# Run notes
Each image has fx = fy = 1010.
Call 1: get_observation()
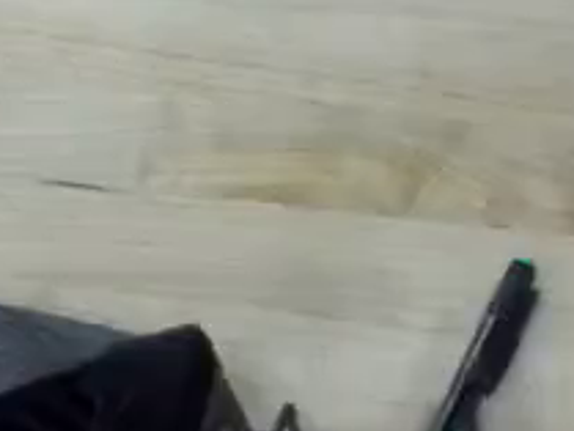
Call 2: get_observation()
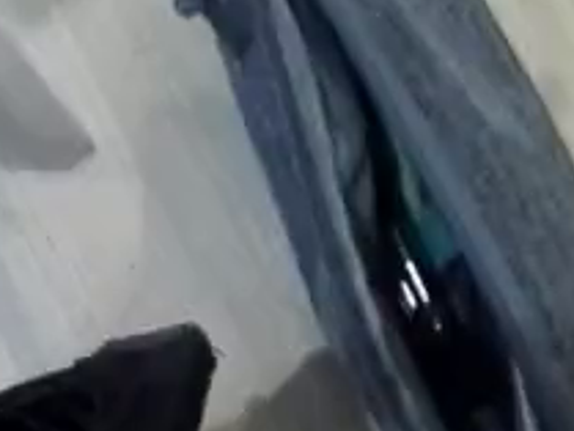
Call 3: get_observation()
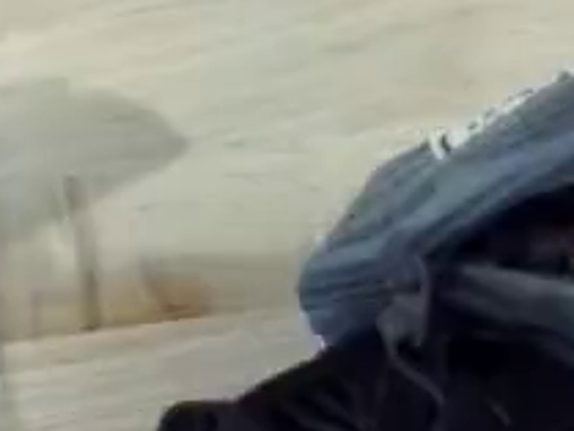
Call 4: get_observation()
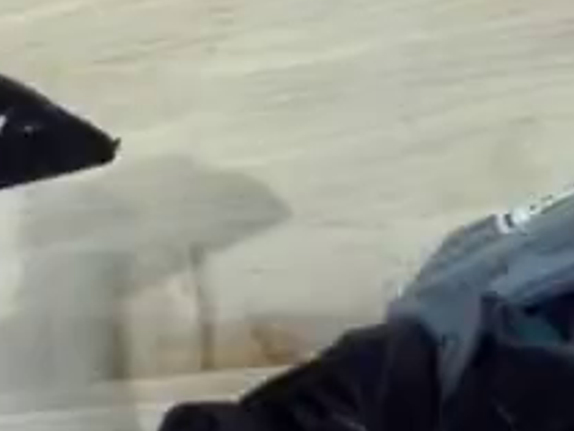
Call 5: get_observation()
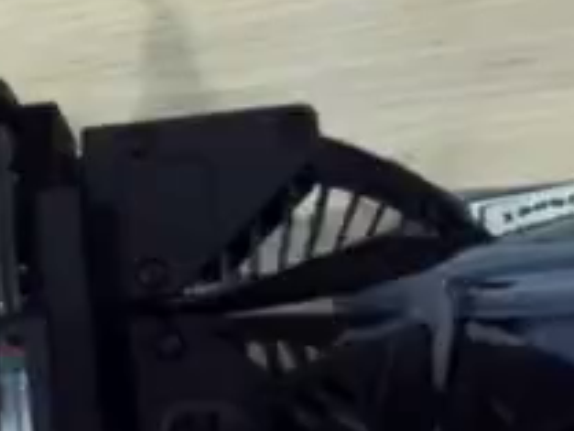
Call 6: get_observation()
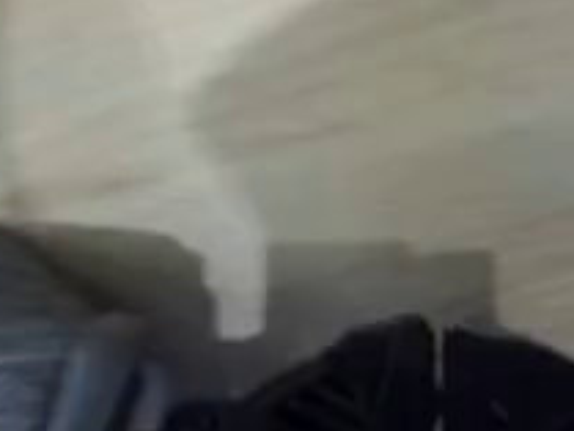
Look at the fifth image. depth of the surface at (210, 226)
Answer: approx. 8.9 inches
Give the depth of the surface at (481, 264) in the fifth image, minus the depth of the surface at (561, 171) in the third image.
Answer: 1.5 inches
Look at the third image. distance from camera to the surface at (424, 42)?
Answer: approx. 11.0 inches
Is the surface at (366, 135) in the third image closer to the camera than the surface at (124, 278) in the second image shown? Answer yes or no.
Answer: yes
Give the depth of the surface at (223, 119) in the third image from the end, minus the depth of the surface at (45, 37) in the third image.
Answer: 2.0 inches
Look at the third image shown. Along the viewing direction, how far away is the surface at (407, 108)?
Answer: approx. 10.9 inches
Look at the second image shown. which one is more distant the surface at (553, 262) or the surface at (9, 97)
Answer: the surface at (9, 97)
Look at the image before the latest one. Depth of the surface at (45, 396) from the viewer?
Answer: approx. 7.9 inches
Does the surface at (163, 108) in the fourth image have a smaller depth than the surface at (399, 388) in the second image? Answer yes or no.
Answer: no
